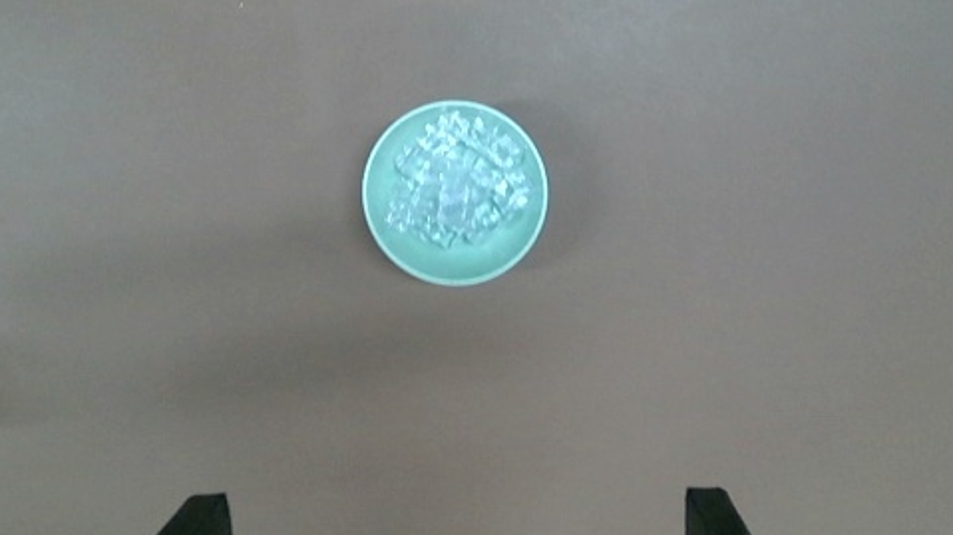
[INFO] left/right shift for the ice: Left 27 mm
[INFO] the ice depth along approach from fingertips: 429 mm
